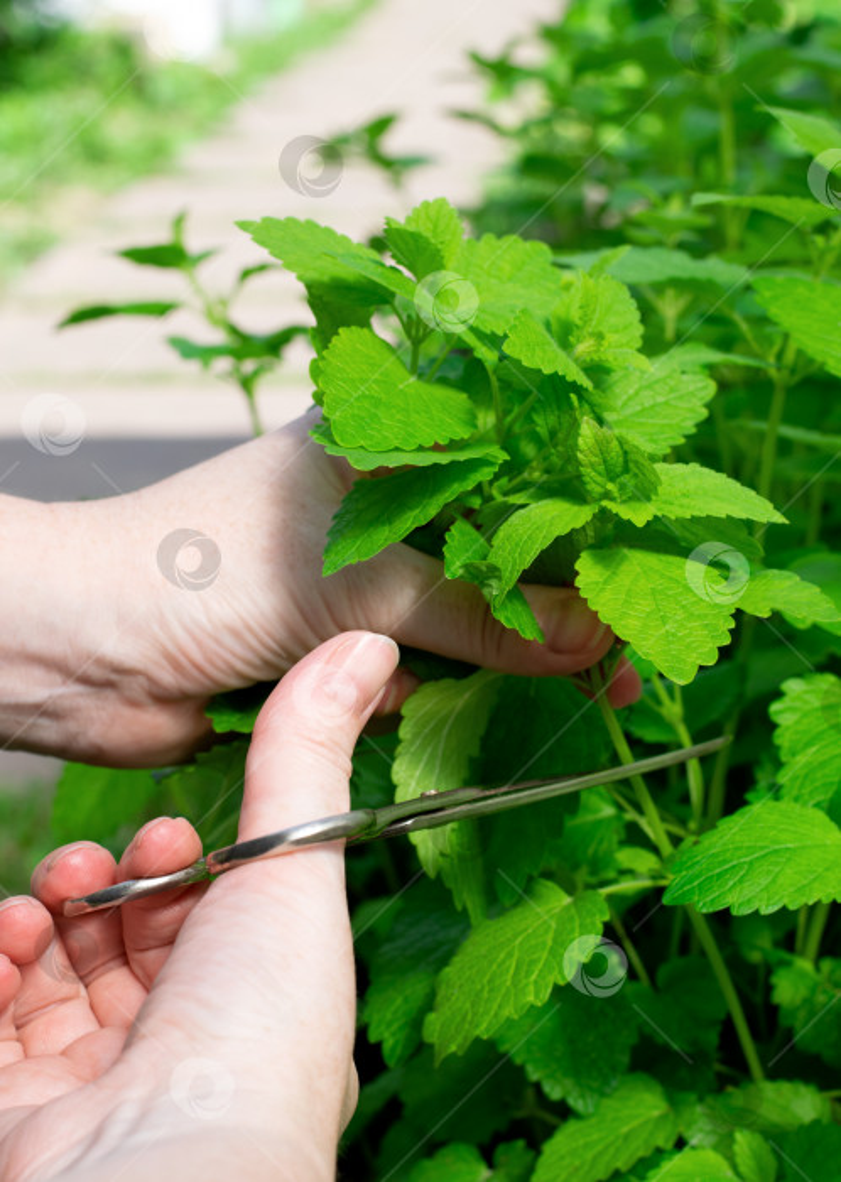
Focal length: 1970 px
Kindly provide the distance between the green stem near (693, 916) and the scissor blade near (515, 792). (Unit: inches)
2.2 inches
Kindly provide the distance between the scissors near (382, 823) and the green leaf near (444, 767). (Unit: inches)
1.4 inches
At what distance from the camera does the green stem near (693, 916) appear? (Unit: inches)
17.3 inches
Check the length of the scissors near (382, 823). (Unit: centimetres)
14.0 centimetres
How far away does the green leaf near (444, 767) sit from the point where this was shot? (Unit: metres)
0.433 metres
